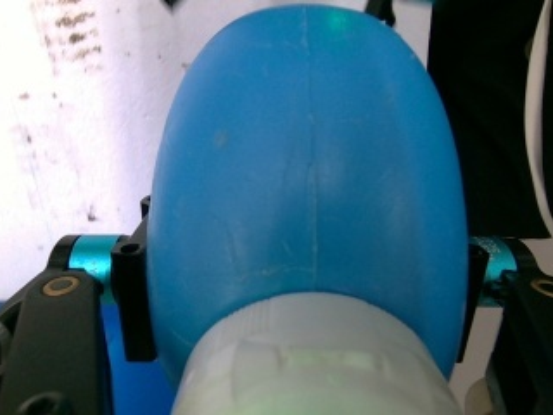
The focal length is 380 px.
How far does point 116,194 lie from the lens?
290 mm

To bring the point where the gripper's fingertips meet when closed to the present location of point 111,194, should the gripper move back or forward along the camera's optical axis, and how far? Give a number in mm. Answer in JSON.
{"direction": "forward", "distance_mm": 176}

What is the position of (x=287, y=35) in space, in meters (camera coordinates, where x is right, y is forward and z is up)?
(0.002, 0.075, 0.034)

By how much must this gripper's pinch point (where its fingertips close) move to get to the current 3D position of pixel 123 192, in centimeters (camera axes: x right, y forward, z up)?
(-12.3, 17.6, 1.9)

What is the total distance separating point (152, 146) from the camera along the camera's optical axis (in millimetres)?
278

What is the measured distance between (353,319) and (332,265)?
0.034 ft

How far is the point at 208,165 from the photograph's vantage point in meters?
0.071

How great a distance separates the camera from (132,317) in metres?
0.083

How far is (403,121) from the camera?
7.3cm

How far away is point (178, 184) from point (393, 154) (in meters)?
0.041

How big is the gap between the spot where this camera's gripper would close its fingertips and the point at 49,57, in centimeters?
24.3

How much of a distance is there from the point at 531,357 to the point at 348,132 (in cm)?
4.9

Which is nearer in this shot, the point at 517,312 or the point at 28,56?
the point at 517,312

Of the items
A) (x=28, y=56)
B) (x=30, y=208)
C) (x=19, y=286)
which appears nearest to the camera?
(x=28, y=56)

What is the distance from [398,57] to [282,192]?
0.038 meters

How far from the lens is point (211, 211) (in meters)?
0.070

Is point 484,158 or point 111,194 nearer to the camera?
point 111,194

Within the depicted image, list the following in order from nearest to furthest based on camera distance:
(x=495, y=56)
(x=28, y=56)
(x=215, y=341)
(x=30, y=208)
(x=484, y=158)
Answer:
(x=215, y=341) < (x=28, y=56) < (x=30, y=208) < (x=495, y=56) < (x=484, y=158)

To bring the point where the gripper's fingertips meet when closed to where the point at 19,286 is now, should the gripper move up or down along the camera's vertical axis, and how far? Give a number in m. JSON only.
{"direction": "down", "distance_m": 0.063}

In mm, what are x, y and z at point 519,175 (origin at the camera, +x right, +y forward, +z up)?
(234, 378, 31)

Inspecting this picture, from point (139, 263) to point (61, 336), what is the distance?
0.083 feet

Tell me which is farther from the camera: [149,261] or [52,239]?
[52,239]

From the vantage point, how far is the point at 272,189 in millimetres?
69

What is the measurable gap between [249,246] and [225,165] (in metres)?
0.016

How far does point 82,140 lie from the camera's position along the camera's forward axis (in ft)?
0.903

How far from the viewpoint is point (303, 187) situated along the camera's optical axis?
2.71 inches

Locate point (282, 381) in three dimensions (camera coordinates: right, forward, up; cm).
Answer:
(0.1, 4.9, -2.3)
